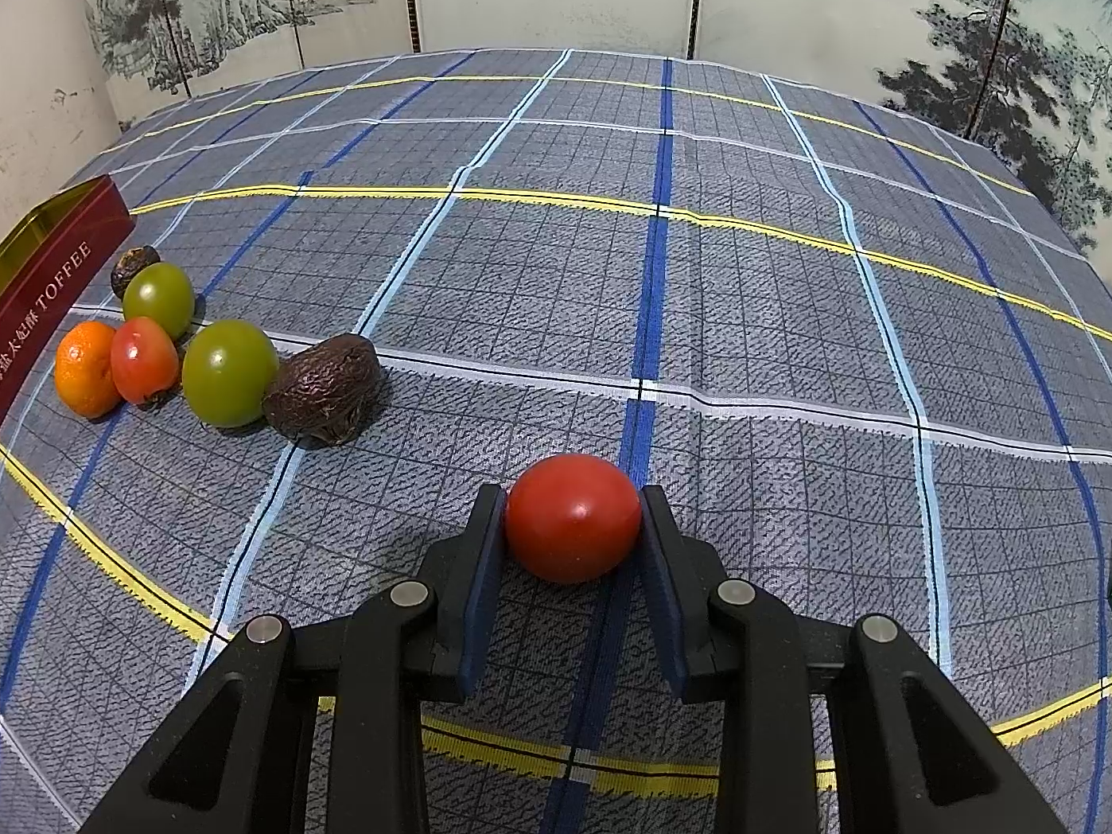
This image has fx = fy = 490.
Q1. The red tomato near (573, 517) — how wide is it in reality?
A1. The red tomato near (573, 517): about 3.1 cm.

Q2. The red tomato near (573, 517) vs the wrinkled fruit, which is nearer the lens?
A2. Pretty sure it's the red tomato.

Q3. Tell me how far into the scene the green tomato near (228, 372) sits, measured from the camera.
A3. The green tomato near (228, 372) sits about 12.6 cm away.

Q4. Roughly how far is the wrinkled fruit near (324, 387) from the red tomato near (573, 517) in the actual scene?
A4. About 7.8 cm, straight-line.

